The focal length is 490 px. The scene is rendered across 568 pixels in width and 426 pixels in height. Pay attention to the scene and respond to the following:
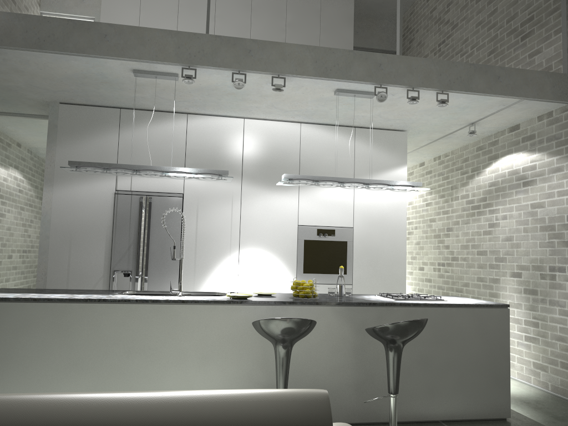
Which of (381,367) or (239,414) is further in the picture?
(381,367)

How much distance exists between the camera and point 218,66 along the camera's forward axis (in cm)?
440

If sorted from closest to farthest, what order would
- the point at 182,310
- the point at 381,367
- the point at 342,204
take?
1. the point at 182,310
2. the point at 381,367
3. the point at 342,204

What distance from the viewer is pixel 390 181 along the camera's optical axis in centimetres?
487

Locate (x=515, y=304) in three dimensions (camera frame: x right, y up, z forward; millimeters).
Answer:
(2709, -1074, 5753)

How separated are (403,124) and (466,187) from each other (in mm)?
1567

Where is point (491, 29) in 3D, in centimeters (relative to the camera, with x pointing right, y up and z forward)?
(274, 242, 648)

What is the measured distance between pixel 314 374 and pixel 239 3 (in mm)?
6543

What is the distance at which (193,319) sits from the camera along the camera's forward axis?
3.79 metres

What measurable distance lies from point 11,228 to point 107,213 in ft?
4.54

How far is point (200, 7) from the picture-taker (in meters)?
8.13

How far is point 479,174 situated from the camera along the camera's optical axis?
6.61 meters

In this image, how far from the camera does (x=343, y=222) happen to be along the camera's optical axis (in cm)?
606

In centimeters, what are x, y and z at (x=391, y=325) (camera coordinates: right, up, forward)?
(74, -78, 339)

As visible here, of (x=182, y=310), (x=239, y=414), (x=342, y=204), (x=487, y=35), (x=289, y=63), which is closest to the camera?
(x=239, y=414)

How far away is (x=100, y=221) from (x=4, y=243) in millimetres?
1398

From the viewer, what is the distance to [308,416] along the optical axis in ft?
7.27

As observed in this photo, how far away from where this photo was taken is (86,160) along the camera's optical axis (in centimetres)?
556

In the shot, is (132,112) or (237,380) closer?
(237,380)

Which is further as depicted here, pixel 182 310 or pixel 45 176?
pixel 45 176

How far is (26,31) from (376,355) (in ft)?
13.0

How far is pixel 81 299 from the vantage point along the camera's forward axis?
366 cm

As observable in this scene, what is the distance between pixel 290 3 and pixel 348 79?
14.7 feet
